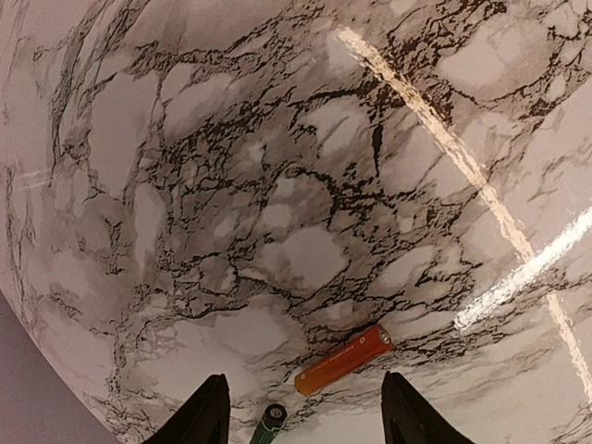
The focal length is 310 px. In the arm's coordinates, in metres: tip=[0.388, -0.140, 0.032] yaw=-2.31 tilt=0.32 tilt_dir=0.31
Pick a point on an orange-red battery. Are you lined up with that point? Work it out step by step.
Orange-red battery: at (375, 342)
Spot straight below the gripper: (319, 354)
Gap right in the picture ≈ 0.020 m
Gap up in the picture ≈ 0.011 m
Picture right, in the arm's axes = (cos(yaw), sin(yaw)) = (cos(-2.31), sin(-2.31)) = (-0.674, -0.739)
Picture up, in the arm's axes = (-sin(yaw), cos(yaw)) = (0.739, -0.674)
Move = gap right * picture right + gap up * picture up = 0.020 * (-0.674, -0.739) + 0.011 * (0.739, -0.674) = (-0.005, -0.022) m
Goal = tip + move = (0.388, -0.140) + (-0.005, -0.022) = (0.383, -0.162) m
Distance to move = sqrt((-0.005)^2 + (-0.022)^2) = 0.023 m
Lined up (within 0.02 m)? 0.023 >= 0.02, so no
